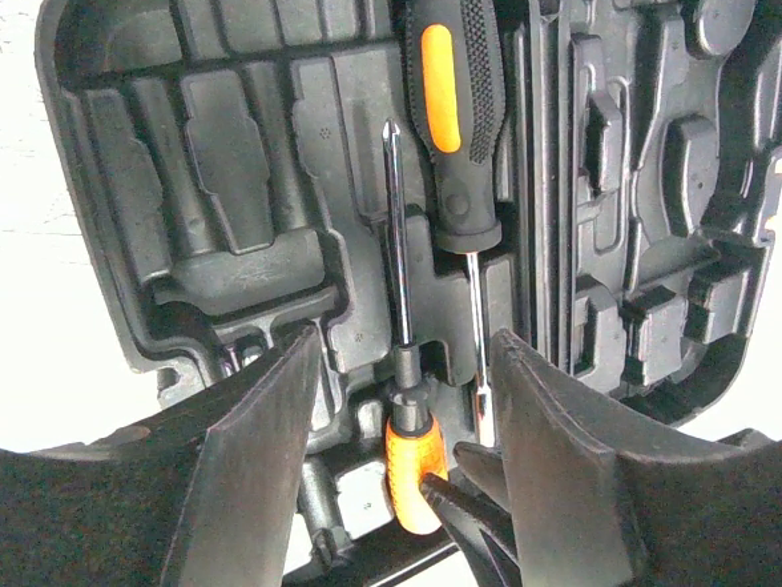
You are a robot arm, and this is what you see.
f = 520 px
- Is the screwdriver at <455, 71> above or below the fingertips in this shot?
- Above
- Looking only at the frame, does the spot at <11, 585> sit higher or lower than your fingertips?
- Lower
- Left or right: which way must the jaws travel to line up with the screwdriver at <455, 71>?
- Right
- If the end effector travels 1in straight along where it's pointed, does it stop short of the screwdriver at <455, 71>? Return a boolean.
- True
